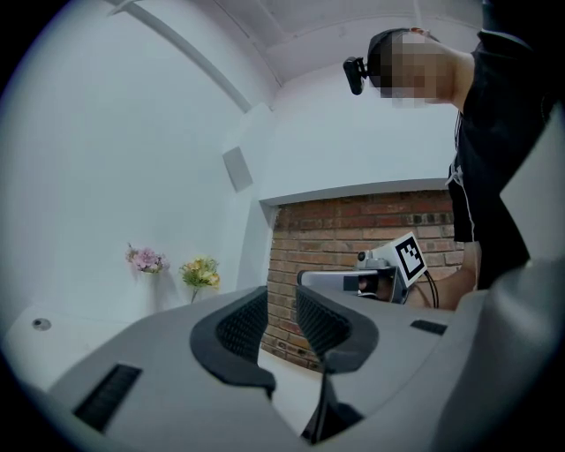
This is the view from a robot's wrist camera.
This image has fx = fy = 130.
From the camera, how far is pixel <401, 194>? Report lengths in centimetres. Around 47.9 cm.
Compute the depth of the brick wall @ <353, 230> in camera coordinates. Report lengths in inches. 21.9 in from the camera.
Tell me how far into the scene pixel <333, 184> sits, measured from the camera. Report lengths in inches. 20.2 in.
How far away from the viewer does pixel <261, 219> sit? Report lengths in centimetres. Depth: 71.9 cm.
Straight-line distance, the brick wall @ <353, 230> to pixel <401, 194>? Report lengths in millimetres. ~286 mm
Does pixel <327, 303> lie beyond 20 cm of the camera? nope
